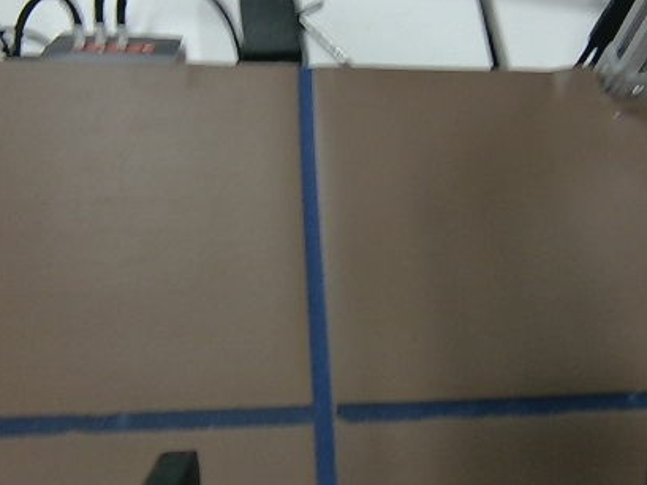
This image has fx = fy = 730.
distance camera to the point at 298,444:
39.4 cm.
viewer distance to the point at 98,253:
44.7 cm.
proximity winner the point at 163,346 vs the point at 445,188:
The point at 163,346.
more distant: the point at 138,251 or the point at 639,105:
The point at 639,105.
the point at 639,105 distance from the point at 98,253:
39.2 cm.
